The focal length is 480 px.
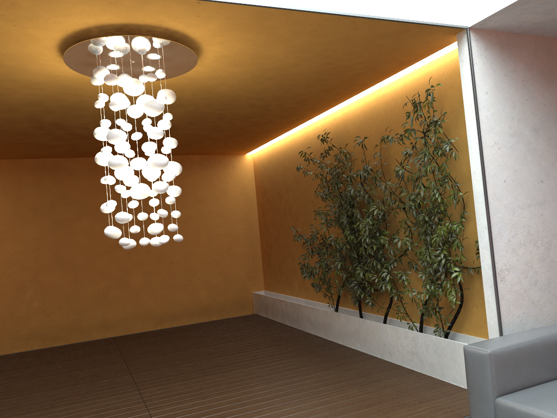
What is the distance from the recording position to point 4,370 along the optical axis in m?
6.31

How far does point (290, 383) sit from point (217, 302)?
13.7ft

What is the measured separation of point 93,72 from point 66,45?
0.27 meters

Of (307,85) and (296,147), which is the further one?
(296,147)

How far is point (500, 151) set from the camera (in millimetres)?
3926

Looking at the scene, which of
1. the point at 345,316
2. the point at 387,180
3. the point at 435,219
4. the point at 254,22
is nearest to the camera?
the point at 254,22

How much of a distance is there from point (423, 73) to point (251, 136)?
3.35 m

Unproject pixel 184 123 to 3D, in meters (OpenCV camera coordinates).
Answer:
(-1.22, -1.11, 6.28)

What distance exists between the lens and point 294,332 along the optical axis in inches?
275

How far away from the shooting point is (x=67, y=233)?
7834 millimetres

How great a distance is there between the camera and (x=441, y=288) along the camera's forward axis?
4.43m

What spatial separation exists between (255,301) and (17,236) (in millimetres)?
4095

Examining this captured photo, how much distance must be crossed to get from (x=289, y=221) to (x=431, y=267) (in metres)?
3.66

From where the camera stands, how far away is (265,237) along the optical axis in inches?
349

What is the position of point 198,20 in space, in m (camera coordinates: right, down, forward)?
(-0.55, -1.29, 3.31)

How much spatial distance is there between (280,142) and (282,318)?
2860 mm

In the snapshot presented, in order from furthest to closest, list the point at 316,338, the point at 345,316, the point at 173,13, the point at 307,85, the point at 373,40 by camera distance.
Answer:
the point at 316,338 > the point at 345,316 > the point at 307,85 > the point at 373,40 > the point at 173,13

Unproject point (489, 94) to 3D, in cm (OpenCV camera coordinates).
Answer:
(172, -93, 392)

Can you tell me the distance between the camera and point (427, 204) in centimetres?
483

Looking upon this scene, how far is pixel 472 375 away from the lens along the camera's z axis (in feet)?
10.1

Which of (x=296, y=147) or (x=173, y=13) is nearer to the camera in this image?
(x=173, y=13)

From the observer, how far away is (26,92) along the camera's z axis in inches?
176

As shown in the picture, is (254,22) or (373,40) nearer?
(254,22)
